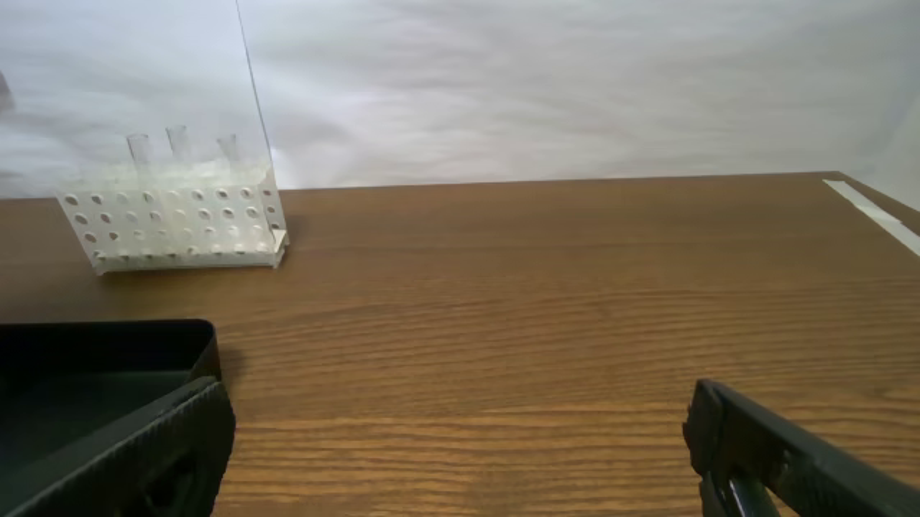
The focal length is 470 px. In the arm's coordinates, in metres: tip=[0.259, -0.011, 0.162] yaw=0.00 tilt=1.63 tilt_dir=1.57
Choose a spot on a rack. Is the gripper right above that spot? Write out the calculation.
Rack: pixel (181, 223)
Spot straight below the gripper: below the picture
Error right in the picture: about -0.284 m
Error up in the picture: about 0.306 m
Picture right, in the arm's axes = (cos(yaw), sin(yaw)) = (cos(0.00), sin(0.00)) = (1.000, 0.000)
Picture up, in the arm's axes = (-sin(yaw), cos(yaw)) = (0.000, 1.000)
Move = error right * picture right + error up * picture up = -0.284 * (1.000, 0.000) + 0.306 * (0.000, 1.000) = (-0.284, 0.306) m
Goal = tip + move = (0.259, -0.011) + (-0.284, 0.306) = (-0.025, 0.295) m
Distance to move = sqrt((-0.284)^2 + 0.306^2) = 0.417 m
Lined up (within 0.02 m)? 0.417 >= 0.02, so no
